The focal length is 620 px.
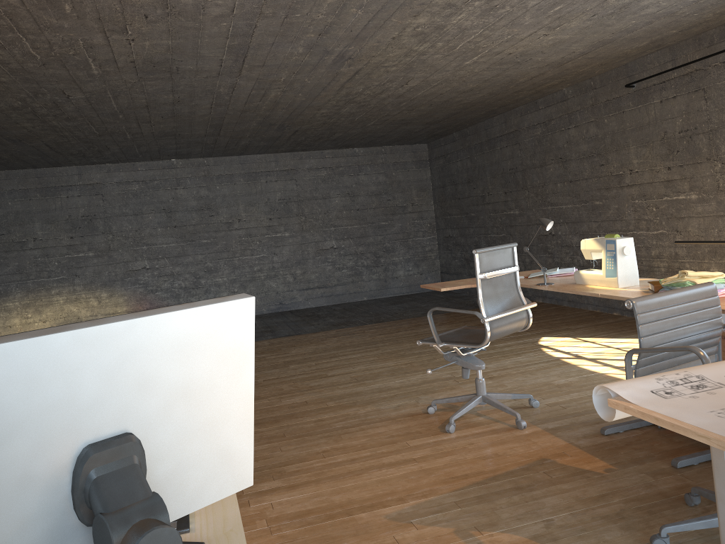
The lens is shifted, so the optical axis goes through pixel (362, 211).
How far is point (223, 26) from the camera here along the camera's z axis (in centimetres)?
387

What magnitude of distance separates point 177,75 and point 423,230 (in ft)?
22.1

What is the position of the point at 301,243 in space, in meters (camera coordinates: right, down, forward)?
(-1.02, 0.53, 10.37)

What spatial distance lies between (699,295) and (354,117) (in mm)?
5652

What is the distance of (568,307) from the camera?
732 centimetres

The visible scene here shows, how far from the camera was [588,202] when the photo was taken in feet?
22.5

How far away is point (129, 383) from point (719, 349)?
2372 millimetres

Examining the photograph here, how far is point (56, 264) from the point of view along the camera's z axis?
933cm

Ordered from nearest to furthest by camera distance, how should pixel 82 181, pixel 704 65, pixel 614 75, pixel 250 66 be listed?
pixel 250 66, pixel 704 65, pixel 614 75, pixel 82 181

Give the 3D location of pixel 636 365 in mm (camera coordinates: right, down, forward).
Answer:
(967, 546, 2208)

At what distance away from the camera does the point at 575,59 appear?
5716 millimetres

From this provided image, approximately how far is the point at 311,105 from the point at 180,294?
4.61m

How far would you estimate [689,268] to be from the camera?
18.3ft

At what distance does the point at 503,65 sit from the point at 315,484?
159 inches

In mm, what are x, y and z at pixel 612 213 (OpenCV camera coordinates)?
(2601, 24, 6494)

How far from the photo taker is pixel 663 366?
228 centimetres

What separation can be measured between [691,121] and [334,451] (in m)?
4.16

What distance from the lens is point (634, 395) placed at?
4.91 ft

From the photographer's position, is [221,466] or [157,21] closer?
[221,466]

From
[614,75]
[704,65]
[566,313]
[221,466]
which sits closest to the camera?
[221,466]

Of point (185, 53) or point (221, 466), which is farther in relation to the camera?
point (185, 53)

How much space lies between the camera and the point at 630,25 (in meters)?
4.74

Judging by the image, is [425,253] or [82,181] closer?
[82,181]
